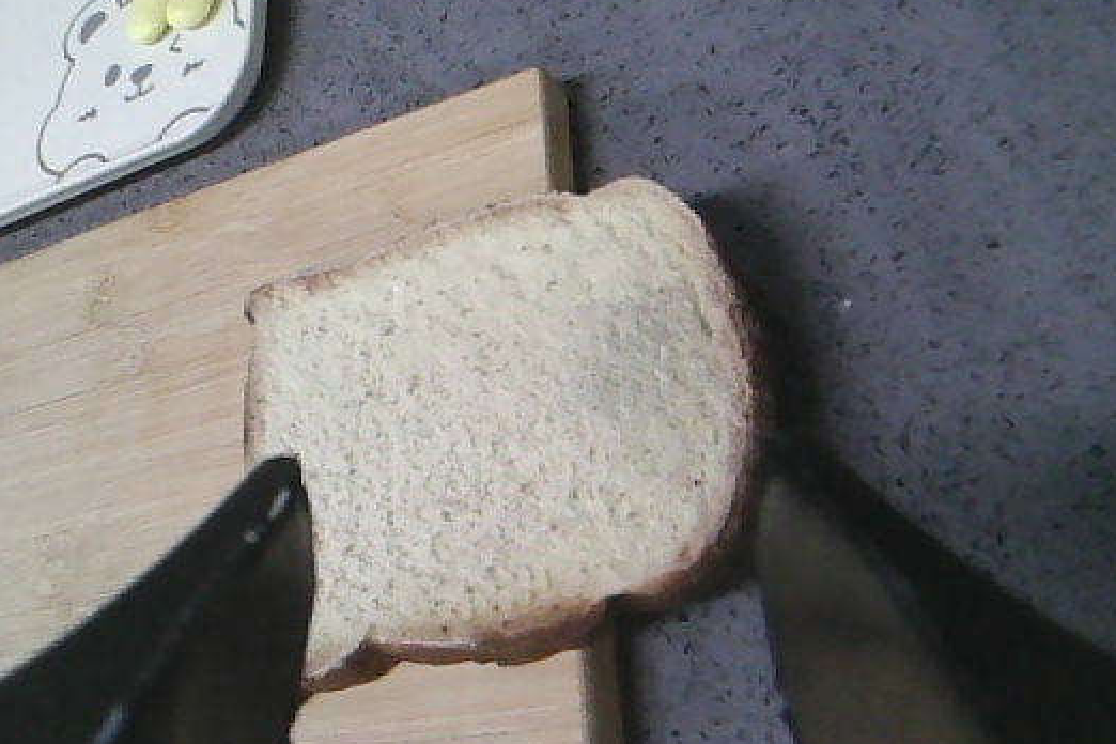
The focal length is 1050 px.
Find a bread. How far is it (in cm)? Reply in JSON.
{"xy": [512, 398], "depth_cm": 24.5}
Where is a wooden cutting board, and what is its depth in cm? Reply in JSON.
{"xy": [69, 435], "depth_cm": 33.9}
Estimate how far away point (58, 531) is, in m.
0.32
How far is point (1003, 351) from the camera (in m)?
0.23
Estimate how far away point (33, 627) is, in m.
0.31
